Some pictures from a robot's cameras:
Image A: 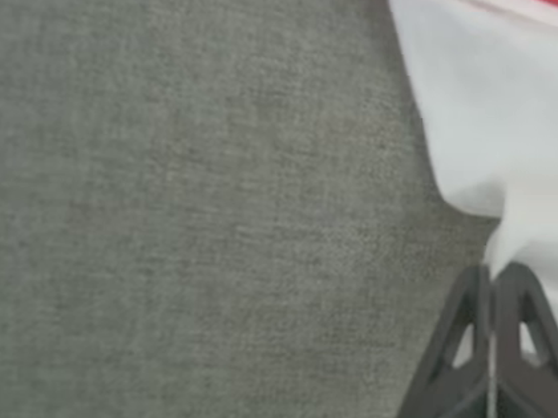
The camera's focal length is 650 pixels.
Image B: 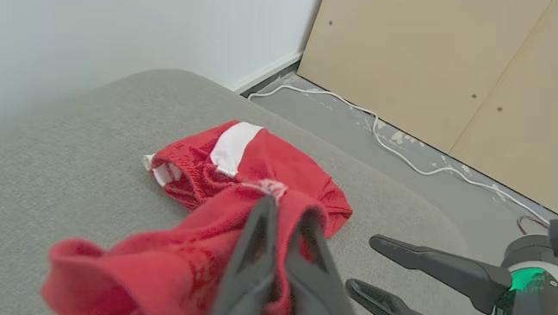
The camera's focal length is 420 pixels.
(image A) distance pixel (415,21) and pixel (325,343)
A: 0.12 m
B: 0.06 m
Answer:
B: 0.06 m
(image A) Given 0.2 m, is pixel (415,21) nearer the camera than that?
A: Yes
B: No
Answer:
A: Yes
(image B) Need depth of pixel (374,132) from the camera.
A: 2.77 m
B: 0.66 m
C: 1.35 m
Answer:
C: 1.35 m
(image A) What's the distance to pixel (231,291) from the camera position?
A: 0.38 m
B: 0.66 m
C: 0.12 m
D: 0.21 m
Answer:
C: 0.12 m
